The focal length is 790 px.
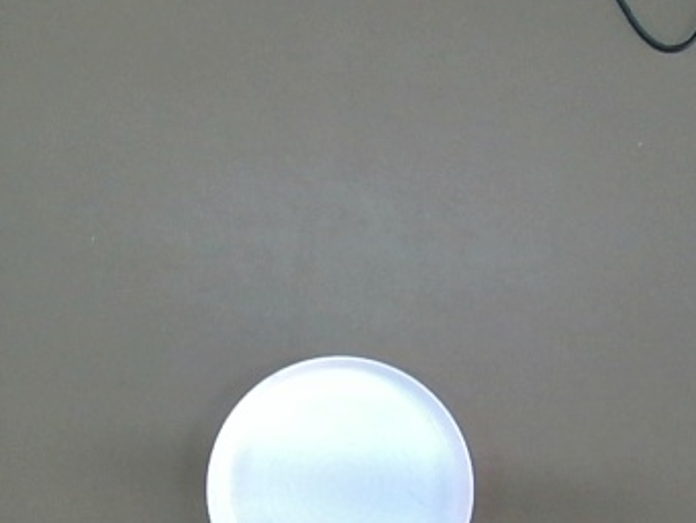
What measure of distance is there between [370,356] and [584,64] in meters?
0.257

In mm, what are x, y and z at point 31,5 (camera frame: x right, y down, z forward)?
(-228, -184, 588)

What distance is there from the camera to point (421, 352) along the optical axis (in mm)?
558

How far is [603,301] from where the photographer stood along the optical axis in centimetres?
55.9

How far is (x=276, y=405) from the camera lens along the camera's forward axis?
546mm

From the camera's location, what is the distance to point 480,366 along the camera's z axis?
55.6cm

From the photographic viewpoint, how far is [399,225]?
0.567 meters

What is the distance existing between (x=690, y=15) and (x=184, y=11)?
0.361 meters

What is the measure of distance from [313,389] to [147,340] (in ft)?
0.409

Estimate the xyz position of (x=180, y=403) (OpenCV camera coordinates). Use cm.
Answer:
(-12.0, 10.2, 55.9)

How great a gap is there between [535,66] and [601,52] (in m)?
0.047

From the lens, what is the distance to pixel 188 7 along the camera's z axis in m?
0.585

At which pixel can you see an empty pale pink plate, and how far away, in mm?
(337, 487), 543 mm

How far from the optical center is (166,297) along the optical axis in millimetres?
566

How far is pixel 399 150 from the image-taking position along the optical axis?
57.2cm
